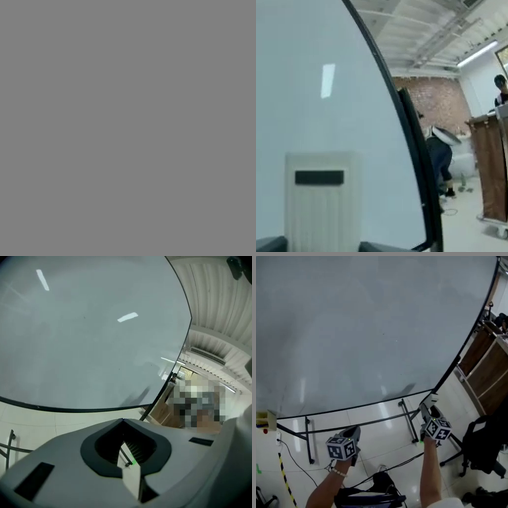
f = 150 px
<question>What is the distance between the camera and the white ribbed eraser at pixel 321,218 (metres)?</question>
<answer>Looks like 0.077 m.</answer>
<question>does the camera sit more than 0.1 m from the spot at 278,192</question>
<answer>Yes</answer>
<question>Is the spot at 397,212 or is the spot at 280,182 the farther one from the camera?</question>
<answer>The spot at 397,212 is the more distant one.</answer>
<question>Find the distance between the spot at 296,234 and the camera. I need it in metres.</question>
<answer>Roughly 0.069 m.</answer>
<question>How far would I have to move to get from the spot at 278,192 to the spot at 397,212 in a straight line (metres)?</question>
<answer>Estimated: 0.217 m.</answer>
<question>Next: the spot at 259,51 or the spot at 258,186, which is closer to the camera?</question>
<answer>The closer one is the spot at 258,186.</answer>
